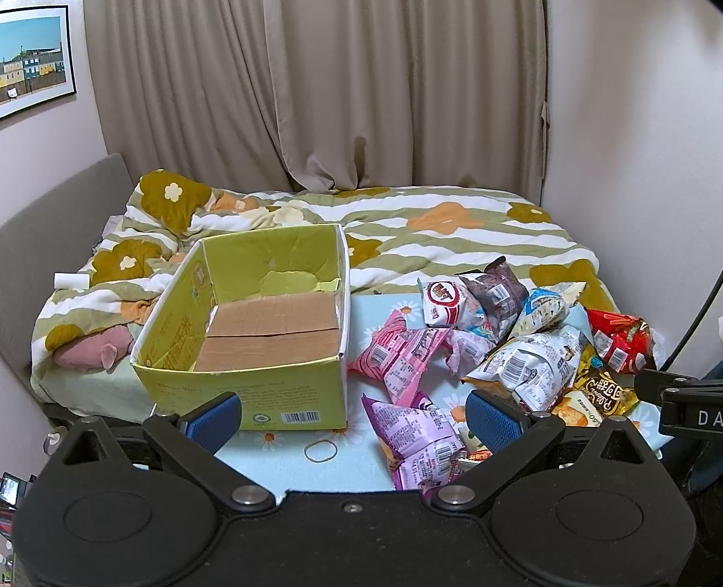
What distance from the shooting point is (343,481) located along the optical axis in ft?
1.107

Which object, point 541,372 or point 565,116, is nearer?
point 541,372

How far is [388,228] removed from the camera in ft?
3.907

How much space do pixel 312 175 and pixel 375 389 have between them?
1.238 meters

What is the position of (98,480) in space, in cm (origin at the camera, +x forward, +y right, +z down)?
(4.9, -5.5, 3.8)

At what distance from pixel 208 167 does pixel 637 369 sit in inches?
69.78

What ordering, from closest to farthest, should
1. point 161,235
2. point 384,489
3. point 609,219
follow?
point 384,489 → point 609,219 → point 161,235

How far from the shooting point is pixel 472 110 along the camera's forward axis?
1353 millimetres

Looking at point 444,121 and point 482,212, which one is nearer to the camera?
point 482,212

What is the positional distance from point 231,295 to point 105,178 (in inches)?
50.60

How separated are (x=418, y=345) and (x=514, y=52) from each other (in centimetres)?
150.3

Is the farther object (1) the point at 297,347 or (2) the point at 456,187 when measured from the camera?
(2) the point at 456,187

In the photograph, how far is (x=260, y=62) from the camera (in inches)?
47.26

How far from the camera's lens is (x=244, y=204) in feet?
4.436

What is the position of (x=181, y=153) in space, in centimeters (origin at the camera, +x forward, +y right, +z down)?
(145.4, -87.4, -70.5)

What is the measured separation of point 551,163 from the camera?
4.526 feet

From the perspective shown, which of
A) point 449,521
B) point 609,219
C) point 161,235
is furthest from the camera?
point 161,235

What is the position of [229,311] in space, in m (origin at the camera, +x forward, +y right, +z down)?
(0.567, -0.227, 0.029)

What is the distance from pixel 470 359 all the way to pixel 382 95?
1310mm

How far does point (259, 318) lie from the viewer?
0.554 meters

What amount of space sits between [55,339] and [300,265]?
0.757 metres

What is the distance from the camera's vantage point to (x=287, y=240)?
22.37 inches

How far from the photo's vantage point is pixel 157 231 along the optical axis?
3.841ft
